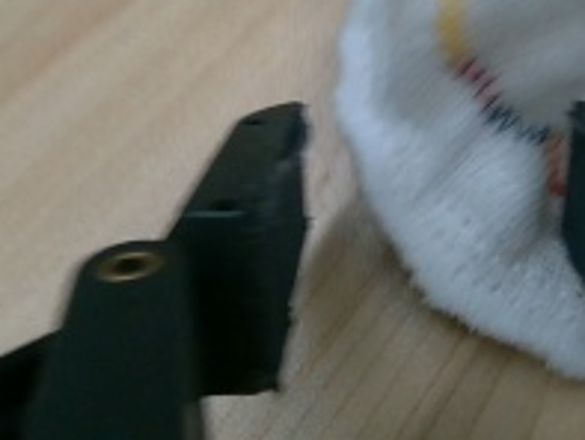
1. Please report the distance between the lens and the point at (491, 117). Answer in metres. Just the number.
0.096
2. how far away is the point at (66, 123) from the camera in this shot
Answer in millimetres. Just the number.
135
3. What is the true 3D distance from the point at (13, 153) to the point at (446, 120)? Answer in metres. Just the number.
0.086
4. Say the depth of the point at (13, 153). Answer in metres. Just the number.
0.135
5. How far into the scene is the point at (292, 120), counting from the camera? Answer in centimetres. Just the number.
9.6
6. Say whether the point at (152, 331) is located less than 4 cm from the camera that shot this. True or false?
False
